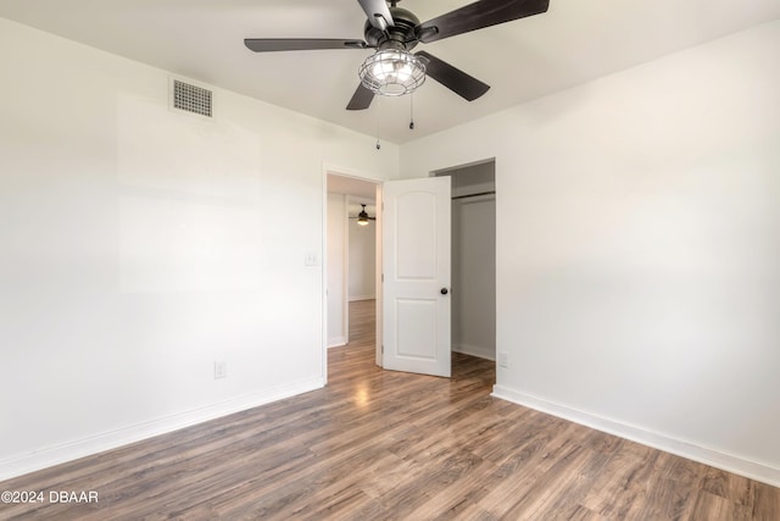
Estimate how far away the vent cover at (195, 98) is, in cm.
261.1
